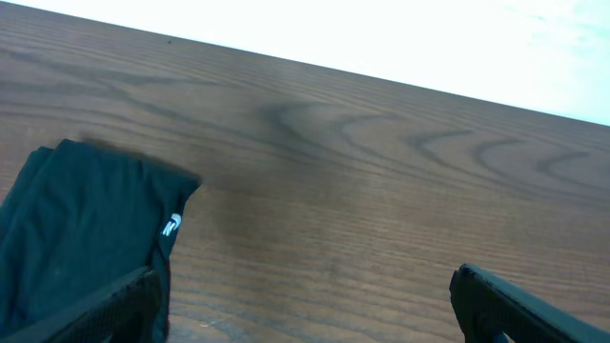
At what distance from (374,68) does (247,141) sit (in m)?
0.212

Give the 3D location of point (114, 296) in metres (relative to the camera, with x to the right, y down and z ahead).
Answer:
(-0.046, 0.030, 0.073)

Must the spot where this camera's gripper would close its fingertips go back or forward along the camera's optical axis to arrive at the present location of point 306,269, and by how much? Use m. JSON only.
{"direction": "forward", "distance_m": 0.226}

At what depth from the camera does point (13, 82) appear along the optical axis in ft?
1.125

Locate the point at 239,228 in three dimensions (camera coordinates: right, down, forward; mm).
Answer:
(-72, 59, 325)

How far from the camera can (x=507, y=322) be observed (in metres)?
0.071

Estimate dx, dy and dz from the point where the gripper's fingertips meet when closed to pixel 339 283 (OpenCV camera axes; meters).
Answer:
(0.034, 0.082, 0.226)

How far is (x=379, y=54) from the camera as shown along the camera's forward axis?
0.418 m

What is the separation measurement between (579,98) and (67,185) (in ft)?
2.198

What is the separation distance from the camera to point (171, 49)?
40.7 cm

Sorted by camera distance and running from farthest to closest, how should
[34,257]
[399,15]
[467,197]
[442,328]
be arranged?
[467,197], [399,15], [442,328], [34,257]

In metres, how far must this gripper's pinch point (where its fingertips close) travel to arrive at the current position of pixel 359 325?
0.249

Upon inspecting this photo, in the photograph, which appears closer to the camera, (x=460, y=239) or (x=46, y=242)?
(x=46, y=242)

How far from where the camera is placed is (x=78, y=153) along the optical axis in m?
0.305

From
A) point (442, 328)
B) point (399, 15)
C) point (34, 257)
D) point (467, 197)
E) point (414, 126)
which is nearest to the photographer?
point (34, 257)

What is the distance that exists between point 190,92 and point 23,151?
0.179 m

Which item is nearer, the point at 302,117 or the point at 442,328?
the point at 442,328

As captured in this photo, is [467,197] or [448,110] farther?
[448,110]

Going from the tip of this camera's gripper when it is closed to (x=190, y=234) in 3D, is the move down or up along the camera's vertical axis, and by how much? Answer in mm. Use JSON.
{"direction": "down", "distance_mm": 30}

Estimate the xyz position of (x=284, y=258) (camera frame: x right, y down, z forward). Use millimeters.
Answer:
(-25, 90, 321)

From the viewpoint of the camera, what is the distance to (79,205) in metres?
0.289

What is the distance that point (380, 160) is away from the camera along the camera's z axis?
0.397 metres

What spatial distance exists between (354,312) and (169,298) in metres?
0.179

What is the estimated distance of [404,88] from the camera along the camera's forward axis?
0.460m

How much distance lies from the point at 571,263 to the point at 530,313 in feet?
1.451

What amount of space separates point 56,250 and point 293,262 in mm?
214

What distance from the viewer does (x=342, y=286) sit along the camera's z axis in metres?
0.321
